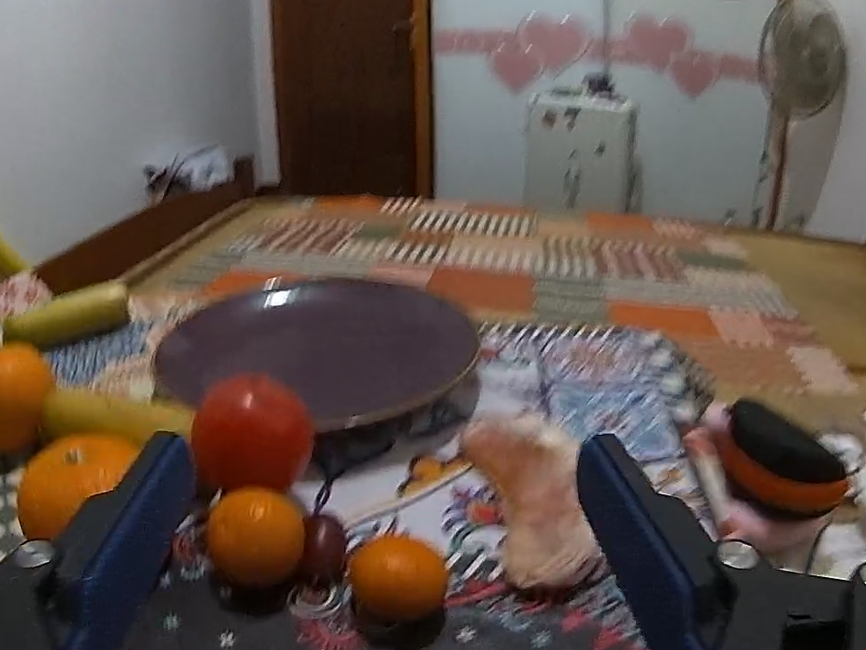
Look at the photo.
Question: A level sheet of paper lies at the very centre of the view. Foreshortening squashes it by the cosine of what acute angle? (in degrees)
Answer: 64°

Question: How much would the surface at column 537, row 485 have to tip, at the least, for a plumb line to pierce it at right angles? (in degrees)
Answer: 33°

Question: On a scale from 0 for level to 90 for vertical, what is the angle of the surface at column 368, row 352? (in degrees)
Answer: 5°

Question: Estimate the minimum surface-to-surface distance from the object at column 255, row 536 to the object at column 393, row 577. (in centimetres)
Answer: 1.7 centimeters

